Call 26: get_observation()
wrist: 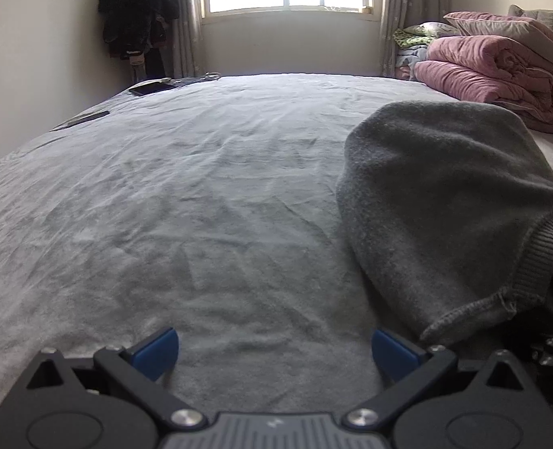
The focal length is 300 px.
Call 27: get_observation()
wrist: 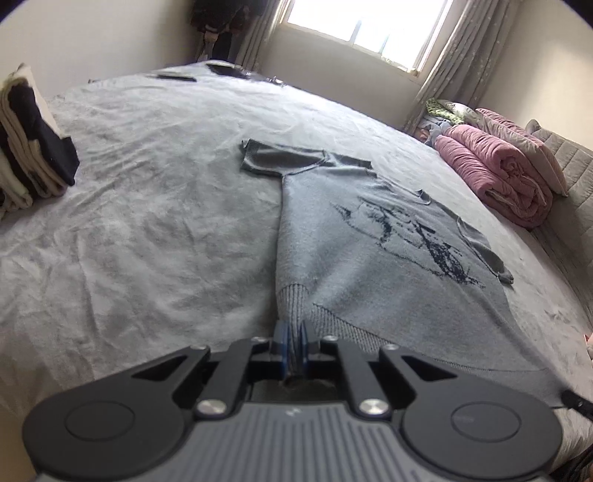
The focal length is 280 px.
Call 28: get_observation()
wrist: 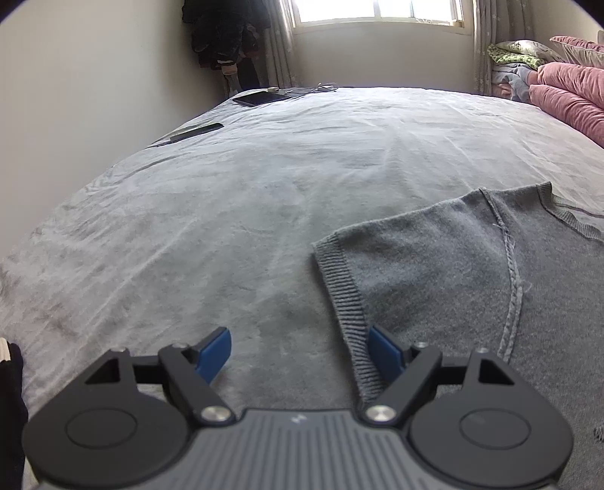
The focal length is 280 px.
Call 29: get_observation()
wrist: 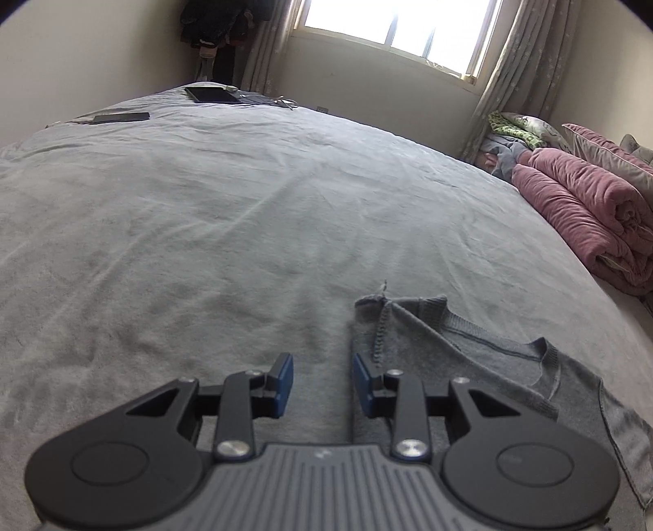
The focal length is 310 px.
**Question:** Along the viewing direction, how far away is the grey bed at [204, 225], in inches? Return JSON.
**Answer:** {"answer_in": 11.5}

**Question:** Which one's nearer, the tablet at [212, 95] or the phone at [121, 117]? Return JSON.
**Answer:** {"answer": "phone"}

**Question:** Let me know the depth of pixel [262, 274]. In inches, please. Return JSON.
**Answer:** {"answer_in": 10.1}

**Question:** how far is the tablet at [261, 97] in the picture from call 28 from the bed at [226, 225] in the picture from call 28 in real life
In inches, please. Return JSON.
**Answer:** {"answer_in": 42.3}

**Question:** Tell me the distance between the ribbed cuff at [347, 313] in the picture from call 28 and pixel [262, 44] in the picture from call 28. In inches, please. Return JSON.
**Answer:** {"answer_in": 92.2}

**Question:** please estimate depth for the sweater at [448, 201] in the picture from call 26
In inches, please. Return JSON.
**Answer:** {"answer_in": 6.8}

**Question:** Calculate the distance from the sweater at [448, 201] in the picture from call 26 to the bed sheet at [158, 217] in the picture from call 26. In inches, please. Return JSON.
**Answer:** {"answer_in": 8.8}

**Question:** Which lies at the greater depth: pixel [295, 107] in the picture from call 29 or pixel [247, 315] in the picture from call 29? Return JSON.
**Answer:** {"answer": "pixel [295, 107] in the picture from call 29"}

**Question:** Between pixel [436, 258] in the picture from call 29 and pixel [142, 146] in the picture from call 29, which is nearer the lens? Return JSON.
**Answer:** {"answer": "pixel [436, 258] in the picture from call 29"}

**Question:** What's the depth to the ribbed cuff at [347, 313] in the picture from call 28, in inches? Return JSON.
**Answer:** {"answer_in": 6.6}

